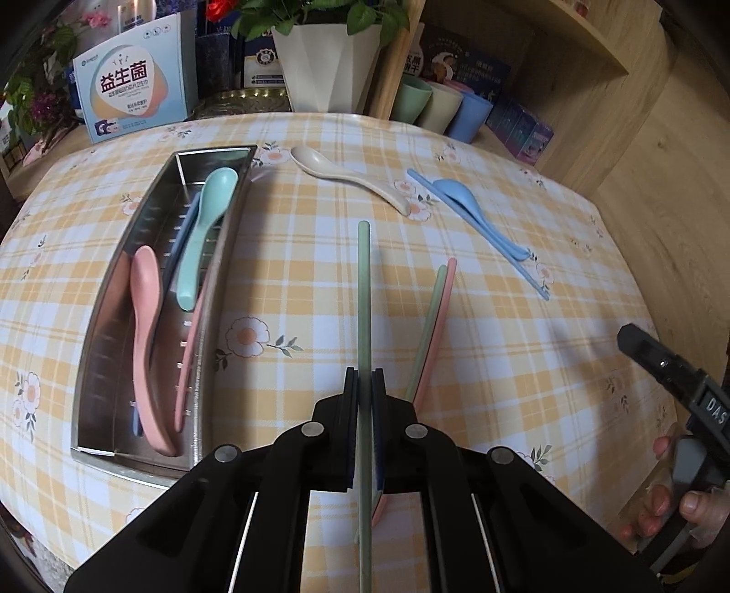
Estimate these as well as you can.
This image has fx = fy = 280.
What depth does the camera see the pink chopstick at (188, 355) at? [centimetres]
16.1
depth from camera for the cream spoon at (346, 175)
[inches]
10.7
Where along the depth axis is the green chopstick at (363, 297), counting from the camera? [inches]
6.2
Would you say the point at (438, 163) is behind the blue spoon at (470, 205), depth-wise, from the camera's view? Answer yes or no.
yes
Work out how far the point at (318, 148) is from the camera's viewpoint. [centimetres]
31.7
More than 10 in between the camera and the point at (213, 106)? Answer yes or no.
yes
